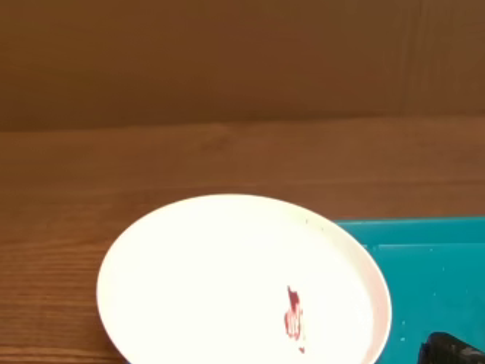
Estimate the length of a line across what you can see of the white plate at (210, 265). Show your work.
True size ≈ 17.8 cm
Edges: (98, 304), (389, 304)
Size in pixels = 389 - 98 = 291 px
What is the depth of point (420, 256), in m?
0.354
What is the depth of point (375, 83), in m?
0.571
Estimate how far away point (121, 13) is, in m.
0.585
